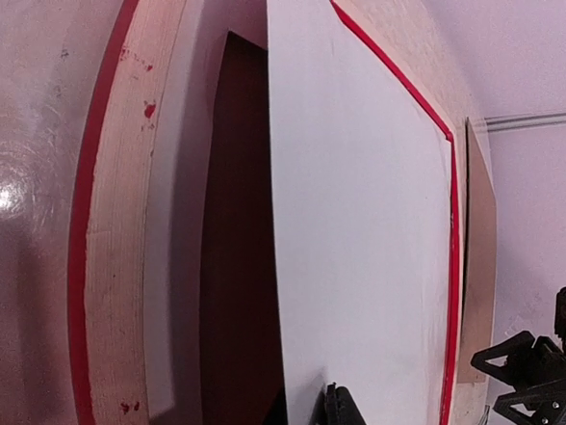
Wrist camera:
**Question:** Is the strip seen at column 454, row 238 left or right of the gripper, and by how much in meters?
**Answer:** Right by 0.145 m

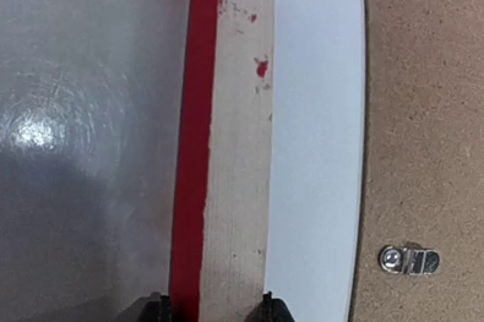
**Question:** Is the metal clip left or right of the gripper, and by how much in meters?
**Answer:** Right by 0.055 m

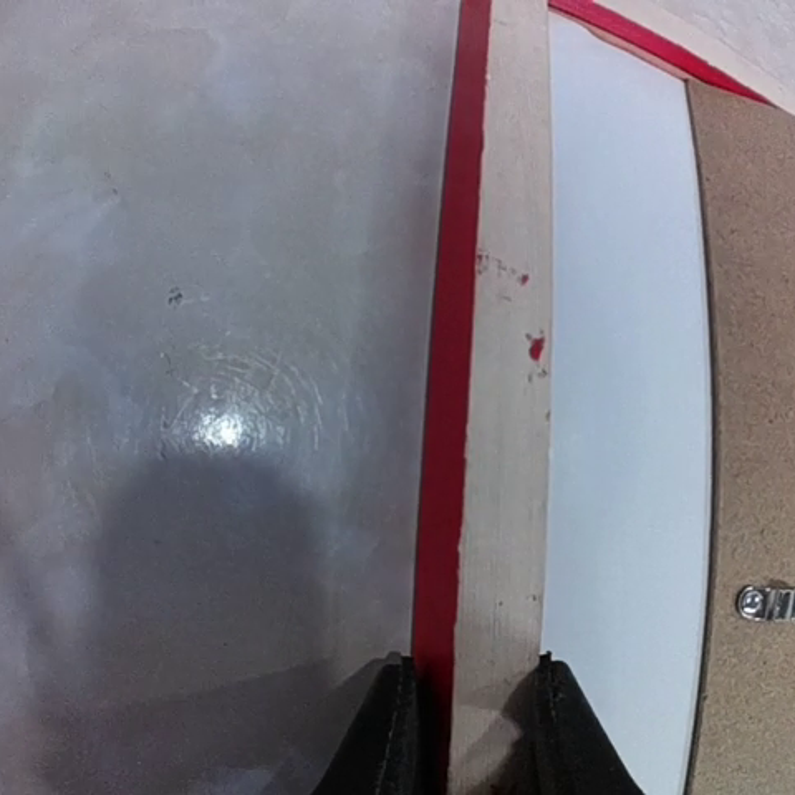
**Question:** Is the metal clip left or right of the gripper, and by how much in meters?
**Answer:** Right by 0.067 m

